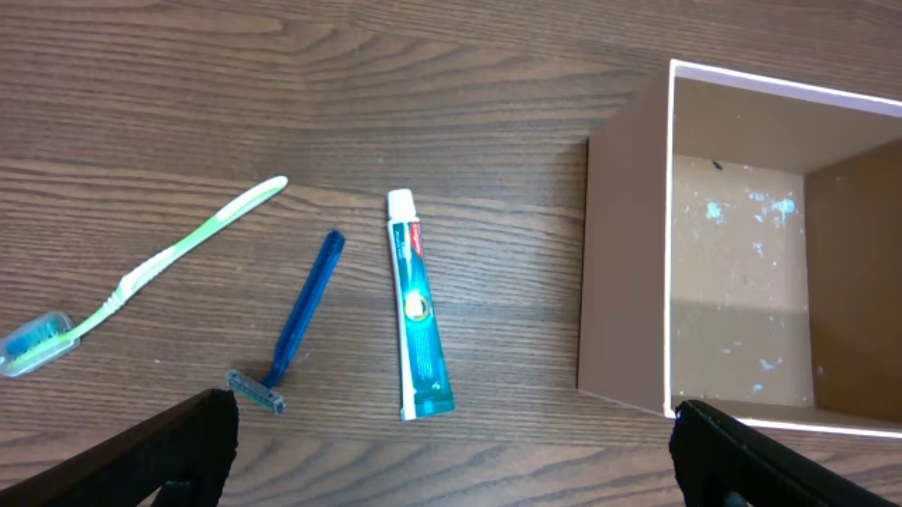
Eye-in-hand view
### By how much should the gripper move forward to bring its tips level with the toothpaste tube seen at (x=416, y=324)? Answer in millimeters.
166

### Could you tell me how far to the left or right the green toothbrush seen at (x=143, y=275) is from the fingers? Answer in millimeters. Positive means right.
-189

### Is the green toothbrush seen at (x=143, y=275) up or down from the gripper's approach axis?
down

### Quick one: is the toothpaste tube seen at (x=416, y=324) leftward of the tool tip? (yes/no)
yes

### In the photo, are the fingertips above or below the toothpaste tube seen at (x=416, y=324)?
below

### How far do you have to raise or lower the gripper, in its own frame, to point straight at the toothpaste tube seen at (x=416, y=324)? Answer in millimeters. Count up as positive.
-92

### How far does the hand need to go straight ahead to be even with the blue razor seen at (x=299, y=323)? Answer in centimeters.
16.5

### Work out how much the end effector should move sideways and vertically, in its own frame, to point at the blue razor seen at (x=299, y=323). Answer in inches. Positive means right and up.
(-3.7, -3.6)

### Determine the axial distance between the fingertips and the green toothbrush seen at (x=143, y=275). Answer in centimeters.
17.2

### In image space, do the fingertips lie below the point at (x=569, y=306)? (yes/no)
yes

